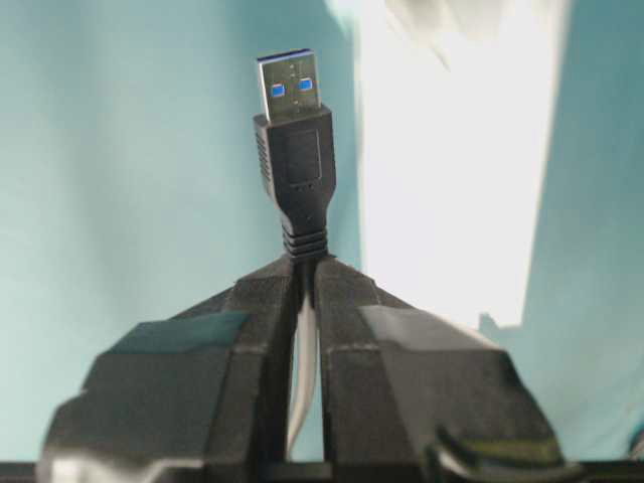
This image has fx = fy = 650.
Q: Of point (280, 150) and point (59, 359), which has the smaller depth?
A: point (280, 150)
Q: When you look at this picture and think about how far things are from the camera, which would you say is nearer, point (320, 190) or point (98, 377)?
A: point (98, 377)
Q: Relative to the camera, is point (352, 79) nearer than point (357, 294)?
A: nope
Q: Say the depth of point (369, 154). (Unit: centimeters) Number only.
A: 23.8
